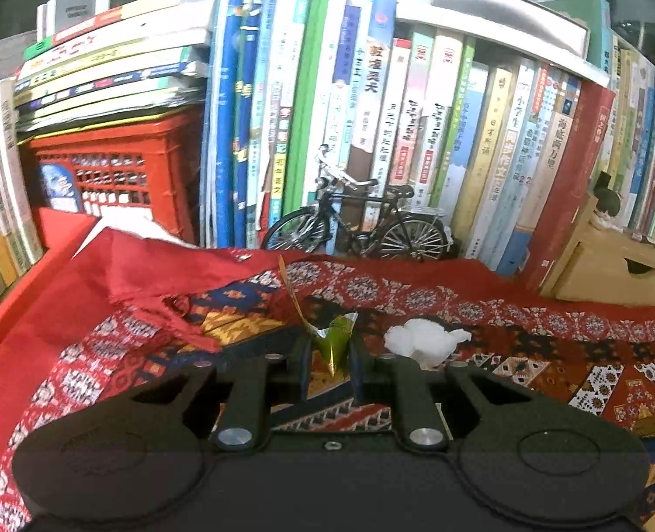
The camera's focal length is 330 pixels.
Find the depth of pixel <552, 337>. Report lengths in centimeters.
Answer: 25.6 cm from the camera.
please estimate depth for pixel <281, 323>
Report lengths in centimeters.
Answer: Estimated at 24.6 cm.
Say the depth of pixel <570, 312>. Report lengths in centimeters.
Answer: About 27.4 cm from the camera.
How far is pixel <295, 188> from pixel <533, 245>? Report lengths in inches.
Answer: Just about 10.1 in.
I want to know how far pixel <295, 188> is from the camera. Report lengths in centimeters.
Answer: It's about 28.2 cm away.
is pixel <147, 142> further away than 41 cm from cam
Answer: nope
